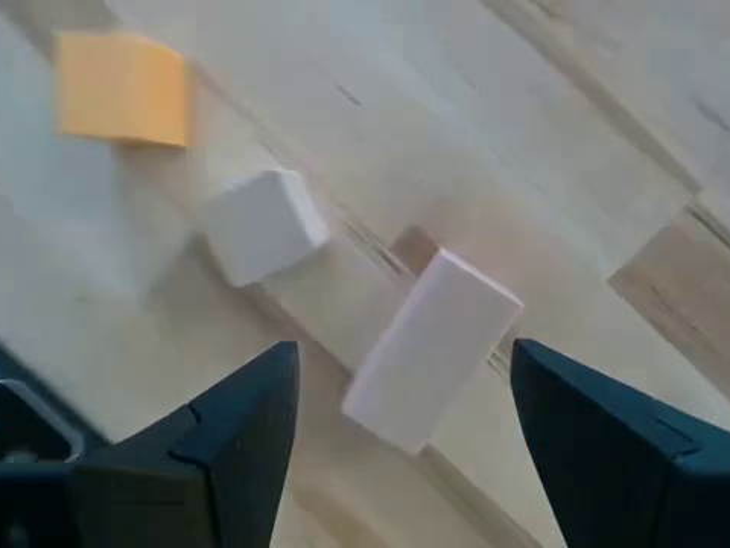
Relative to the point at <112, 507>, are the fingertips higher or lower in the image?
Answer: higher
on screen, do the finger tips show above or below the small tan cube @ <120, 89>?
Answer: below
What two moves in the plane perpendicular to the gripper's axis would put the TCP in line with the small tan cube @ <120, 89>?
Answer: left: 8.5 centimetres / up: 5.6 centimetres
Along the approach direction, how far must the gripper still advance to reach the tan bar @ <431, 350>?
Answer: around 4.8 centimetres
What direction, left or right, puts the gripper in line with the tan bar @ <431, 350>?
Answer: right
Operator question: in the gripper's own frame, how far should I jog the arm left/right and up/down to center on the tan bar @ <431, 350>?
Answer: right: 1.1 centimetres / down: 2.5 centimetres
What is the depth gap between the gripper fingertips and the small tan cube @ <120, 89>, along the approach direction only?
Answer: around 6.4 centimetres
